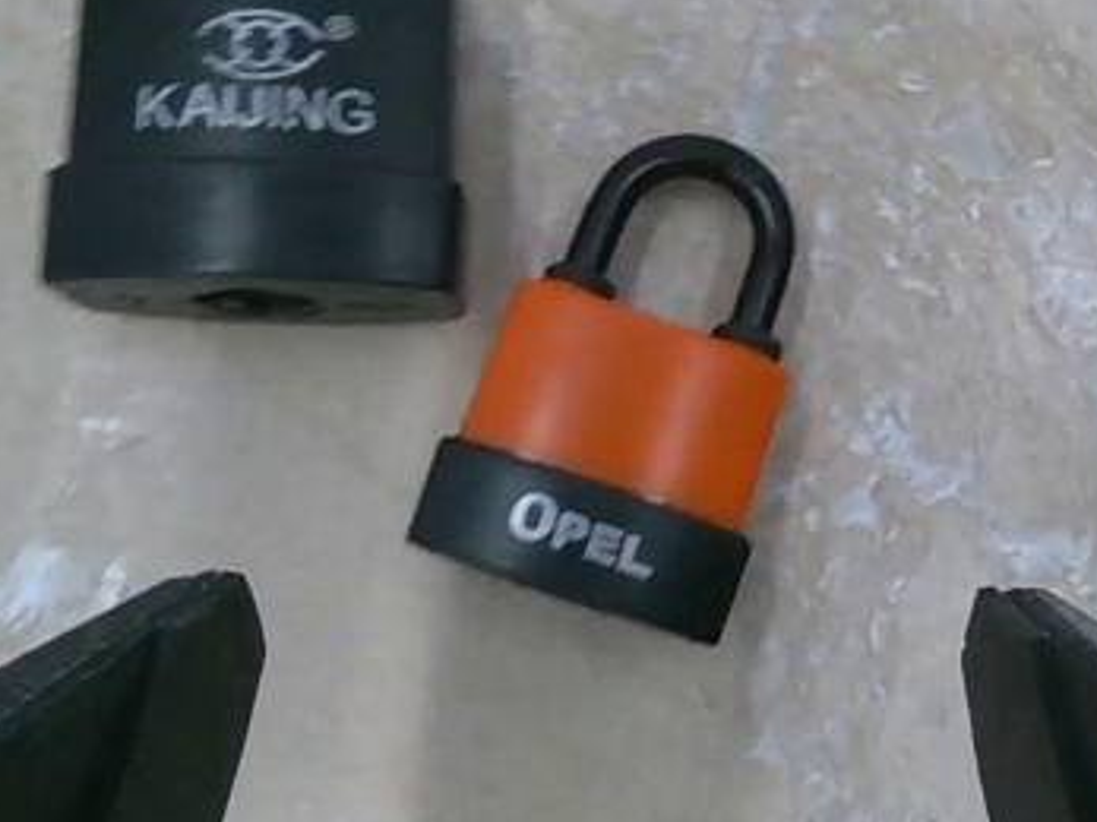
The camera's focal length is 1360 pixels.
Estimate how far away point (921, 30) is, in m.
0.219
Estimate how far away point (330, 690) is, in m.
0.203
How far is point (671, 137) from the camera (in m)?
0.205
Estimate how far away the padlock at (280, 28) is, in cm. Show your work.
True size ≈ 5.0 cm
Endpoints: (83, 28), (450, 28)
Size in the image = 450 − 83 = 367 px
Distance from the camera = focal length × true size ÷ size in the image = 1360 × 5.0 ÷ 367 = 18.5 cm
